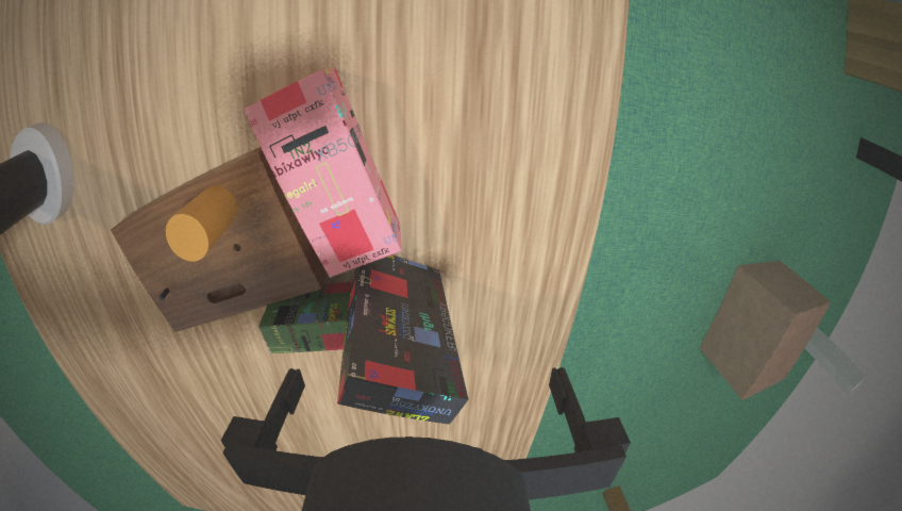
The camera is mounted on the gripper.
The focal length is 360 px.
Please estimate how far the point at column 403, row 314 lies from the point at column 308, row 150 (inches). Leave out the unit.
4
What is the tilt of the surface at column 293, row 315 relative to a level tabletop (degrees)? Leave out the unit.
90
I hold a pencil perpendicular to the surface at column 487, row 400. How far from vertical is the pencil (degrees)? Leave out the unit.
0
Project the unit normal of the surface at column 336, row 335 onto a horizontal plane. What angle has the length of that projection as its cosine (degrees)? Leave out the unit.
90
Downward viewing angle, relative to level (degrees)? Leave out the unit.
59
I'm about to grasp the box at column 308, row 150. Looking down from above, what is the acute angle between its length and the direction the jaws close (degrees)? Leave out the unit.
72
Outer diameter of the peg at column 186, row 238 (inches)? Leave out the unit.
1
